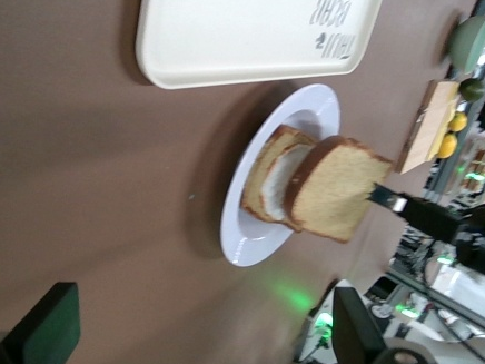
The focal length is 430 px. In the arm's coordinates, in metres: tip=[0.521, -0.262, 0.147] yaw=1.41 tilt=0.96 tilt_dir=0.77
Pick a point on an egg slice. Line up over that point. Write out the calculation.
Egg slice: pixel (273, 179)
Going straight down, the gripper lands at: (12, 157)
Offset right in the picture ≈ 0.227 m
Offset up in the picture ≈ -0.146 m
Picture right, in the arm's axes = (cos(yaw), sin(yaw)) = (cos(1.41), sin(1.41)) = (0.160, 0.987)
Picture up, in the arm's axes = (-sin(yaw), cos(yaw)) = (-0.987, 0.160)
Move = offset right × picture right + offset up × picture up = 0.227 × (0.160, 0.987) + (-0.146) × (-0.987, 0.160) = (0.180, 0.201) m
Goal = tip + move = (0.521, -0.262) + (0.180, 0.201) = (0.701, -0.061) m
Distance to move = √(0.180² + 0.201²) = 0.270 m
Already lined up (within 0.02 m)? 0.270 ≥ 0.02, so no
